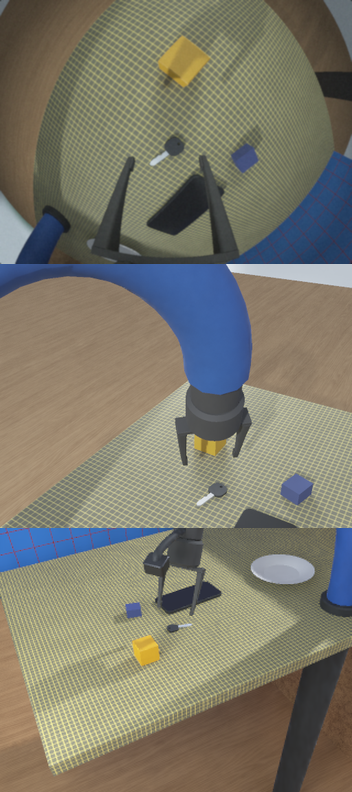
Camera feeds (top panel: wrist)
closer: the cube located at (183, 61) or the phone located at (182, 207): The cube.
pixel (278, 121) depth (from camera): 18.5 centimeters.
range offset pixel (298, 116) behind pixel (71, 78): 4.3 centimeters.
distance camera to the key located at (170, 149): 17.8 centimeters.
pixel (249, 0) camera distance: 12.7 centimeters.
